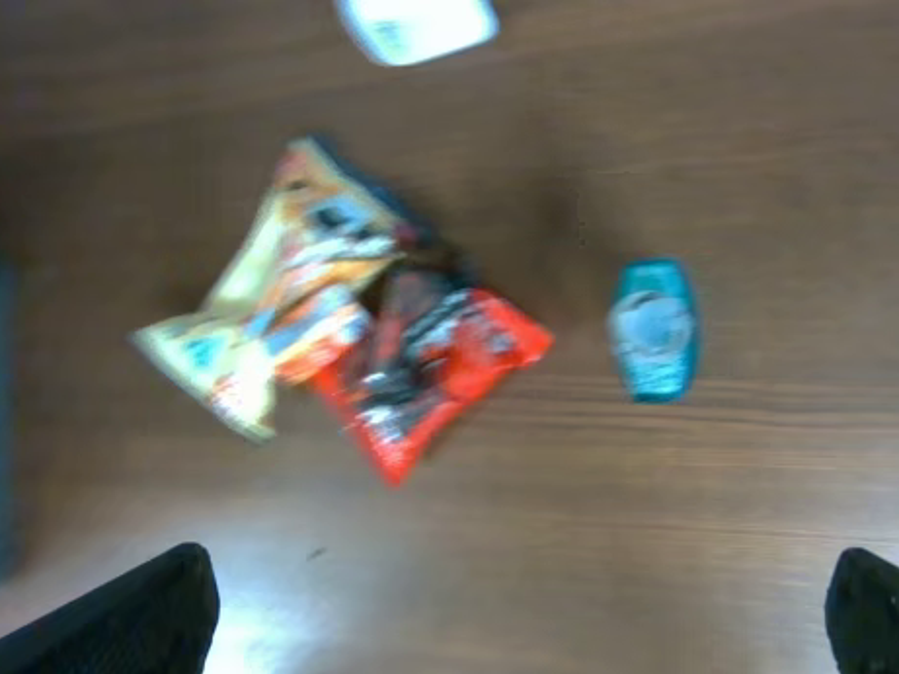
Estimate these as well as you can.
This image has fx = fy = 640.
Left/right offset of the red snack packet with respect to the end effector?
4.8 centimeters left
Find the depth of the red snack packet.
43.9 centimeters
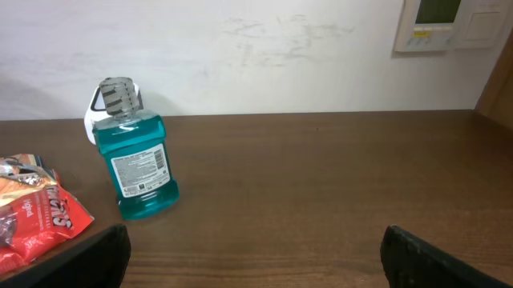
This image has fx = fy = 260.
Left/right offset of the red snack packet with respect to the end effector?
24.0 centimeters left
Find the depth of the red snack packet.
29.5 centimeters
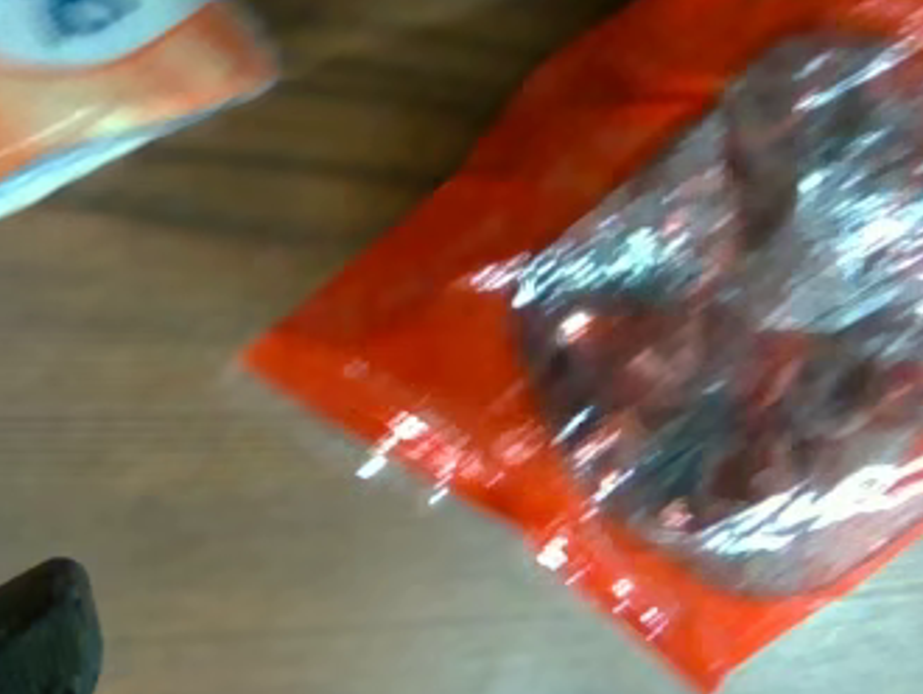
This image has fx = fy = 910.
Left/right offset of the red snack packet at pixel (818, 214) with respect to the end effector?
3.6 centimeters right
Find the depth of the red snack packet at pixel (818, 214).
10.8 centimeters
